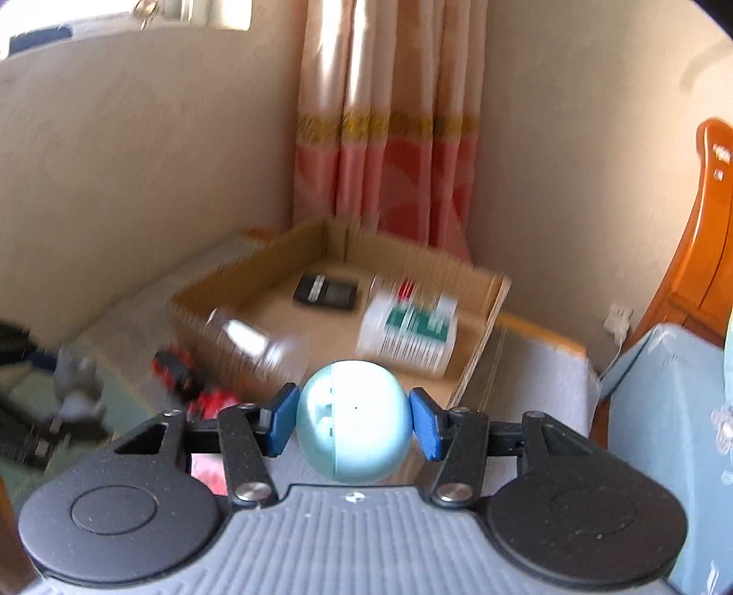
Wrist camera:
<question>Tell me if the surface at 320,354 is beyond 200 mm from the camera. Reply YES or NO.</question>
<answer>YES.</answer>
<question>Which is nearer in depth, the surface at 581,327 or the surface at 243,72? Reply in plain English.</question>
<answer>Of the surface at 243,72 and the surface at 581,327, the one nearer the lens is the surface at 243,72.</answer>
<question>Tell me the distance from the viewpoint to the surface at 267,79. No need to be exact. Reply in plain English.</question>
<answer>From the look of it, the surface at 267,79 is 461 mm from the camera.</answer>
<question>What is the depth value of the surface at 239,222? No need to be exact. Reply in plain English.</question>
<answer>The z-distance from the camera to the surface at 239,222 is 563 mm.</answer>
<question>How far does the surface at 307,410 lie from the point of view of this shot? No need to be exact. Reply in plain English.</question>
<answer>The surface at 307,410 sits 123 mm from the camera.</answer>
<question>I need the actual distance from the surface at 320,354 to the surface at 239,222, not the on-screen one. No need to be exact. Reply in plain English.</question>
<answer>Between the surface at 320,354 and the surface at 239,222, the distance is 349 mm.</answer>
